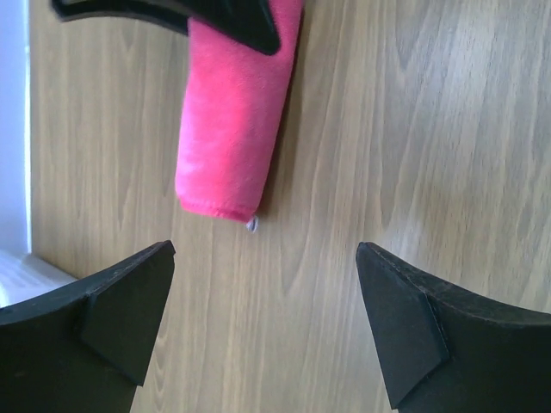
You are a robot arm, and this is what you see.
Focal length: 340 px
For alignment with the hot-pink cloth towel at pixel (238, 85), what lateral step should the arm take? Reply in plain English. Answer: With respect to the gripper tips, the lateral displacement of the hot-pink cloth towel at pixel (238, 85) is 1.8 cm left.
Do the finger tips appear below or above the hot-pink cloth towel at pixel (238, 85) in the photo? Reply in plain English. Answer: The finger tips appear below the hot-pink cloth towel at pixel (238, 85) in the photo.
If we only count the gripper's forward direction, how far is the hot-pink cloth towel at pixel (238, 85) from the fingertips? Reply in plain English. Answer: Along the gripper's pointing direction, the hot-pink cloth towel at pixel (238, 85) lies ahead of the fingertips by 10.8 cm.
